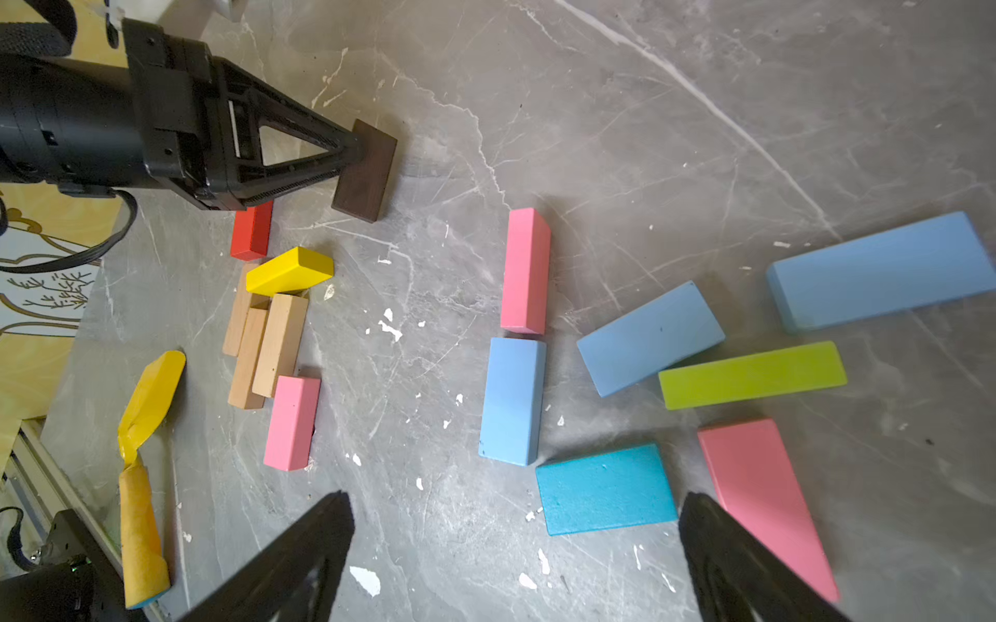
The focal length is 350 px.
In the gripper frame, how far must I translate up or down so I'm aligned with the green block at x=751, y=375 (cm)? up by 0.8
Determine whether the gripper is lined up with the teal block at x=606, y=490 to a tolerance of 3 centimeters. no
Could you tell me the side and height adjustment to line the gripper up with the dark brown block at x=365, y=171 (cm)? left by 10.7 / up by 5.9
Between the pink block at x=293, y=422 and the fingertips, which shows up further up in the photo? the pink block at x=293, y=422
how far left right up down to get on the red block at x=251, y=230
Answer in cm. left by 23.2 / up by 0.9
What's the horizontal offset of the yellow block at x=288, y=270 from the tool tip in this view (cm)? left by 16.5
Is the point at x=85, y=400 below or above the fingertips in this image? above
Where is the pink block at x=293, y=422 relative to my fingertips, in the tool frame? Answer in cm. left by 15.4 / down by 8.8 / forward by 12.6
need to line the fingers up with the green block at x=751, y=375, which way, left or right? right
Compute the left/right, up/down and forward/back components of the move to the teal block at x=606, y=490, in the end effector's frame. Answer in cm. right by 4.4 / down by 5.0 / forward by 4.7
